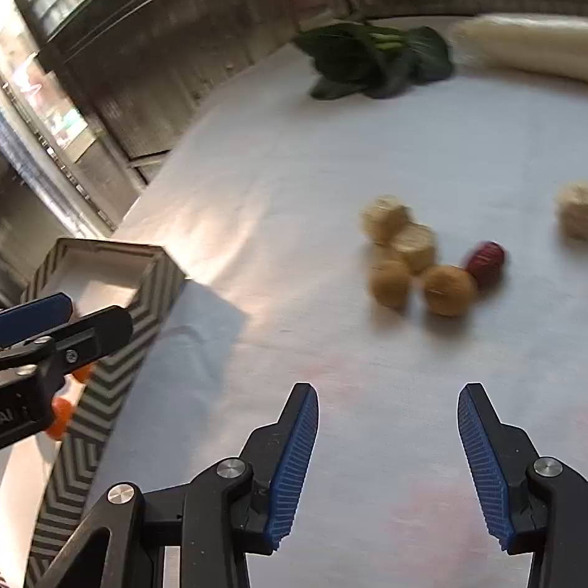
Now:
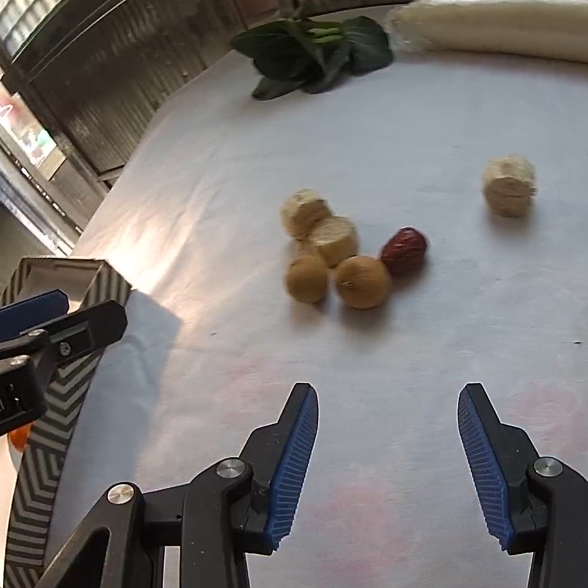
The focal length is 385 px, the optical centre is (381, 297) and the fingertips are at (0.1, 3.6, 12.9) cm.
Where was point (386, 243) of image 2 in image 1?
[469, 255]
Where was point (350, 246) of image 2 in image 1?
[431, 255]
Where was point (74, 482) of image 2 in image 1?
[113, 473]
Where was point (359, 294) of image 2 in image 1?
[448, 302]
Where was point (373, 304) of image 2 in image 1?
[458, 312]
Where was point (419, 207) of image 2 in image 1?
[492, 222]
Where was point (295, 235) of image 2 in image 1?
[376, 239]
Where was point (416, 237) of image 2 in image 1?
[499, 251]
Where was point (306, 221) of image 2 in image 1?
[388, 227]
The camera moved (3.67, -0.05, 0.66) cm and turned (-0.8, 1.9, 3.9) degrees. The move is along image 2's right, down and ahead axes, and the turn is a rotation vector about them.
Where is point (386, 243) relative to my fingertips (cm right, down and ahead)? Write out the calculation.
Match in image 1: (469, 255)
Lens distortion: small
With the camera's turn undone = (469, 255) rotated by (0.8, -1.9, -3.9) degrees = (453, 244)
Shift in x = 453 - 386 = 67 px
Pixels from centre = 453 - 381 = 72 px
Depth = (focal length * move right - pixels from centre * move ahead) / shift = (385 * 3.67 - 72 * 0.66) / 67 = (1412.95 - 47.52) / 67 = 1365.43 / 67 = 20.4 cm
Right of the camera = (x - centre x) * depth / focal length = (386 - 381) * 20.4 / 385 = 0.3 cm
Down from the camera = (y - centre y) * depth / focal length = (243 - 297) * 20.4 / 385 = -2.9 cm
Offset = (right, down, depth) - fingertips = (0.3, -2.9, 20.4) - (0.1, 3.6, 12.9) = (0.2, -6.5, 7.5) cm
Between the fingers? no
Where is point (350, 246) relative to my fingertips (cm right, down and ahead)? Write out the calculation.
Match in image 1: (431, 255)
Lens distortion: small
With the camera's turn undone = (431, 255) rotated by (0.8, -1.9, -3.9) degrees = (415, 247)
Shift in x = 415 - 350 = 65 px
Pixels from centre = 415 - 381 = 34 px
Depth = (focal length * move right - pixels from centre * move ahead) / shift = (385 * 3.67 - 34 * 0.66) / 65 = (1412.95 - 22.44) / 65 = 1390.51 / 65 = 21.4 cm
Right of the camera = (x - centre x) * depth / focal length = (350 - 381) * 21.4 / 385 = -1.7 cm
Down from the camera = (y - centre y) * depth / focal length = (246 - 297) * 21.4 / 385 = -2.8 cm
Offset = (right, down, depth) - fingertips = (-1.7, -2.8, 21.4) - (0.1, 3.6, 12.9) = (-1.8, -6.4, 8.5) cm
Between the fingers? no
